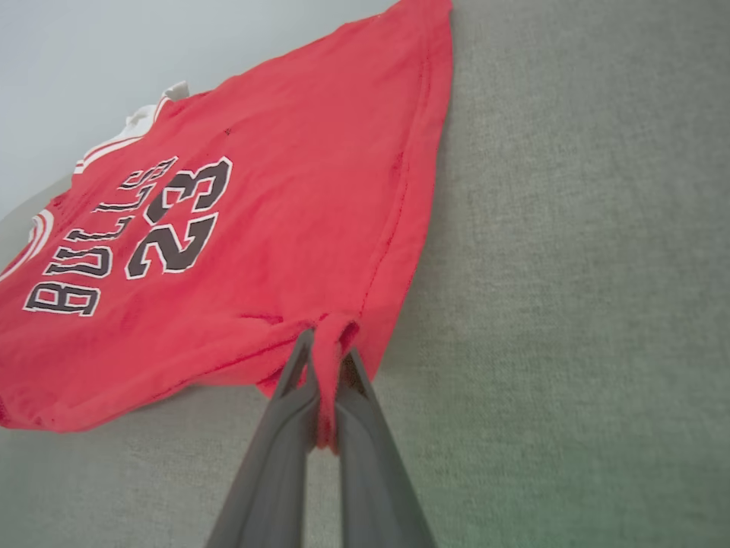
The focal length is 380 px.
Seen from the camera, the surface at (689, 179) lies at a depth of 148 millimeters.
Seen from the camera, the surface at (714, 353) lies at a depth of 124 millimeters.
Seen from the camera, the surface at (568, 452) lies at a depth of 128 millimeters.
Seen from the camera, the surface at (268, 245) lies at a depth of 189 millimeters.
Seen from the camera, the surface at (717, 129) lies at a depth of 153 millimeters.
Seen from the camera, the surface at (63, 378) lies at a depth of 201 millimeters.
